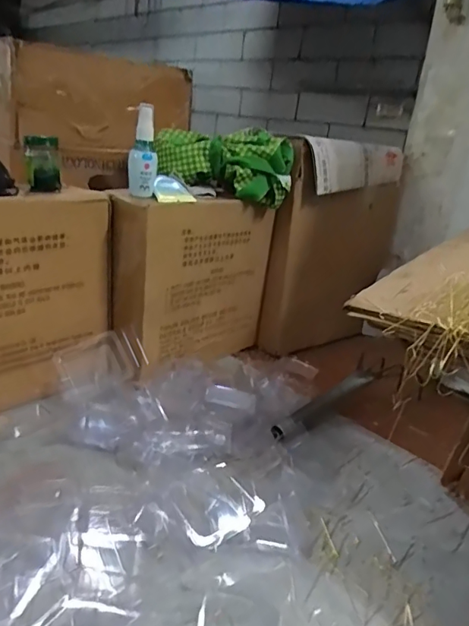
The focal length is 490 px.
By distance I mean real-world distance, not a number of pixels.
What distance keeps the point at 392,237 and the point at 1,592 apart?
37.05 inches

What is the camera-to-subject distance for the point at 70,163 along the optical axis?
0.834m

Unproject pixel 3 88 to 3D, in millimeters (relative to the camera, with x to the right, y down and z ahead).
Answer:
(-405, -393, 858)

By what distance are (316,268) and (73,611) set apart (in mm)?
690

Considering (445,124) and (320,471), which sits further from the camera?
(445,124)

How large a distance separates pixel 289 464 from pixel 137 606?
0.246 m

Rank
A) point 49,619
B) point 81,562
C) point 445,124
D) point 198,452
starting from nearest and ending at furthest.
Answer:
point 49,619
point 81,562
point 198,452
point 445,124

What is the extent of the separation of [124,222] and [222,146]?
217 millimetres

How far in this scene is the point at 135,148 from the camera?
0.665 meters

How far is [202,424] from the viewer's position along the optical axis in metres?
0.606

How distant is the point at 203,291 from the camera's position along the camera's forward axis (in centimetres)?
77.6

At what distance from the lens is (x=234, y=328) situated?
2.862ft

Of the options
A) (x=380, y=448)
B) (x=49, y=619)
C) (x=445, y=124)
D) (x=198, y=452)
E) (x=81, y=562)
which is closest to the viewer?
(x=49, y=619)

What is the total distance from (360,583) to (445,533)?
0.137m

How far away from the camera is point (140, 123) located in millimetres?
658

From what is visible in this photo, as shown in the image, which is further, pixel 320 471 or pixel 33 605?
pixel 320 471

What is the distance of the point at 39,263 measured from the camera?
0.623m

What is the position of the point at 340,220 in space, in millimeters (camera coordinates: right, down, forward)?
(202, -176, 934)

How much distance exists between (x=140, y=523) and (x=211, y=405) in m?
0.183

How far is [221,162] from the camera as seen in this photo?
77.4cm

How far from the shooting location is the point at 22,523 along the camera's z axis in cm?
45.3

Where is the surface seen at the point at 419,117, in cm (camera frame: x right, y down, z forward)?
(37.8, -40.0, 100.0)
